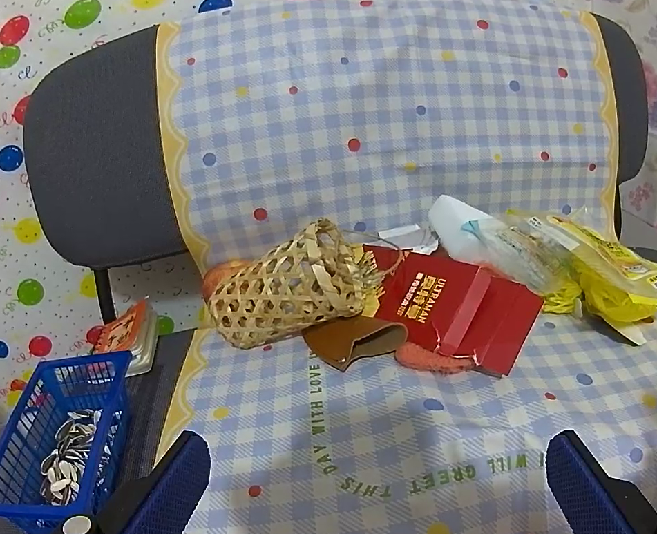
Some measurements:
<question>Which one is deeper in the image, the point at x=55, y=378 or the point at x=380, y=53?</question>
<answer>the point at x=380, y=53</answer>
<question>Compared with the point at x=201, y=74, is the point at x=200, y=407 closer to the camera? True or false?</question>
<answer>true</answer>
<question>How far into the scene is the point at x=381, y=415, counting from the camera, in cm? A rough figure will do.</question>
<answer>30 cm</answer>
